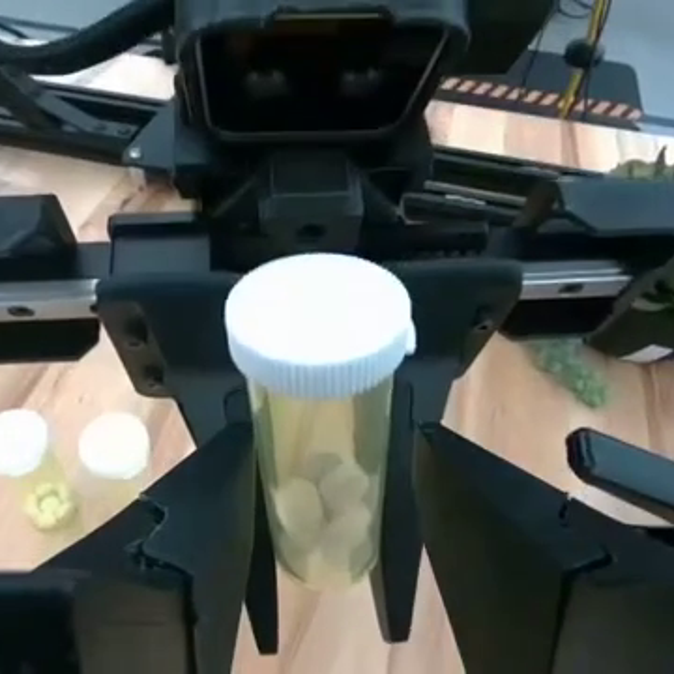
Input: Figure out the distance from the fingertips to the medicine bottle @ column 319, row 311. (Unit: cm) Format: JSON
Output: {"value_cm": 3.3}
